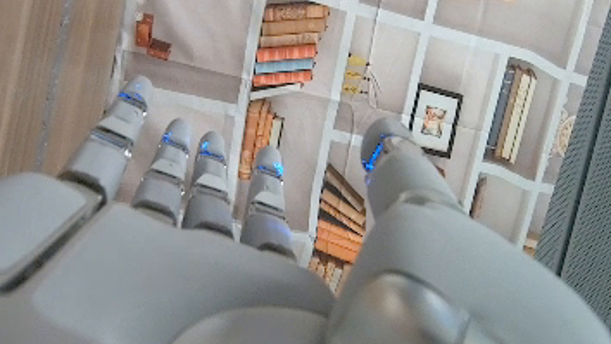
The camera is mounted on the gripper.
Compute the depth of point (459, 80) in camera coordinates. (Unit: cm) 73.7
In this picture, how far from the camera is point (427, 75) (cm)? 71.4
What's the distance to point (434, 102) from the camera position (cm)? 73.1
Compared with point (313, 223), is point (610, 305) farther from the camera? Yes
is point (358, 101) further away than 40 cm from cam Yes
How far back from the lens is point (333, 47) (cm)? 64.7
